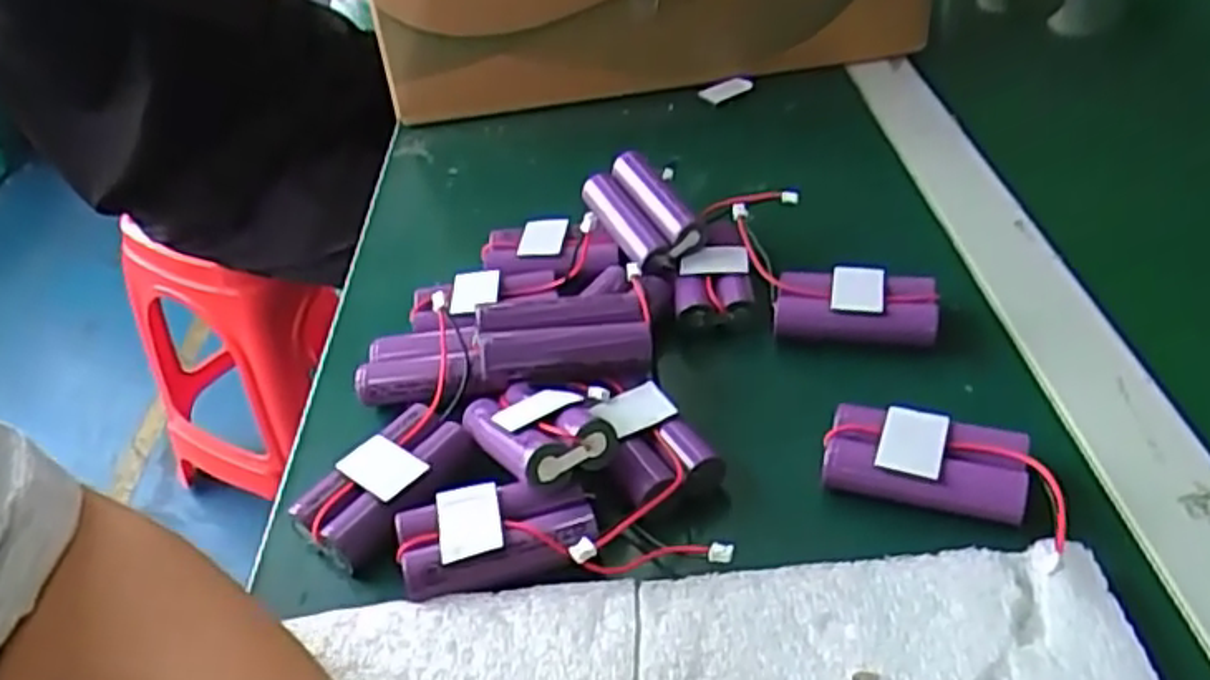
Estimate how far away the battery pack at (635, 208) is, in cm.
43.6
